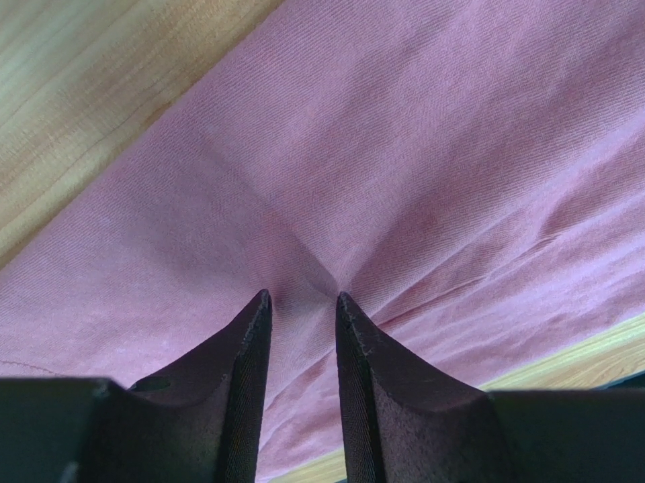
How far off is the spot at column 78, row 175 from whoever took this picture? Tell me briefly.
Roughly 12 cm from the viewpoint.

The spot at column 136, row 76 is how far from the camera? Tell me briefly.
Depth: 11 cm.

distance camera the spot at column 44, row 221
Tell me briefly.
Estimated at 13 cm.

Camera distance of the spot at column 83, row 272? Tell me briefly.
It's 14 cm away.

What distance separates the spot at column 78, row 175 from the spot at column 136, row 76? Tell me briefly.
It comes to 4 cm.

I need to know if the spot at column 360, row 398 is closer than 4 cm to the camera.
no

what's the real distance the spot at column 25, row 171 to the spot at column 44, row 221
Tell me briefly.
Roughly 2 cm.

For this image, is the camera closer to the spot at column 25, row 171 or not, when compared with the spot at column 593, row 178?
yes

